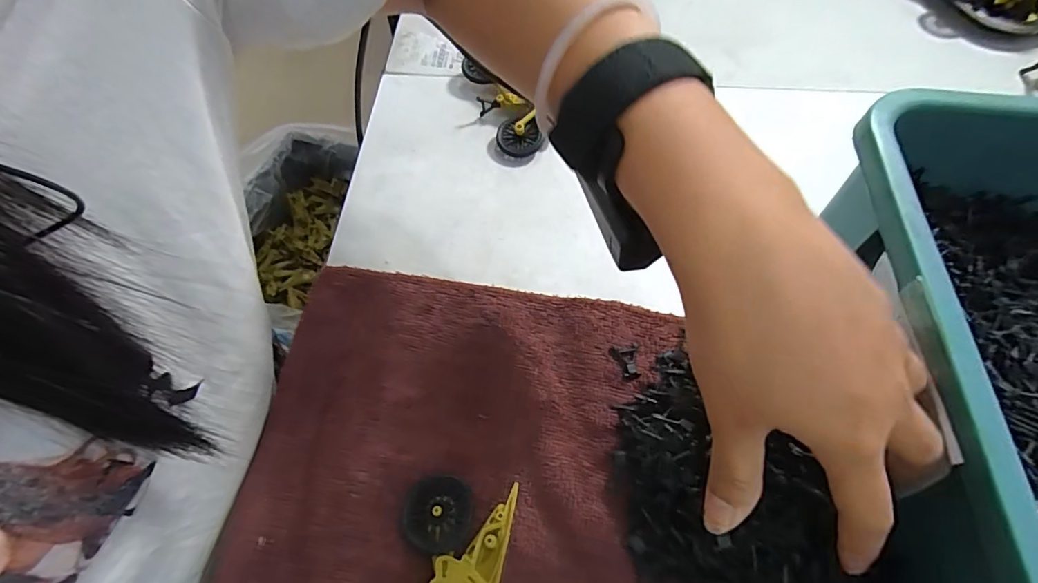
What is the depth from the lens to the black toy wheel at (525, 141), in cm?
38.6
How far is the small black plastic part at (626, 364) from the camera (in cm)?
29.3
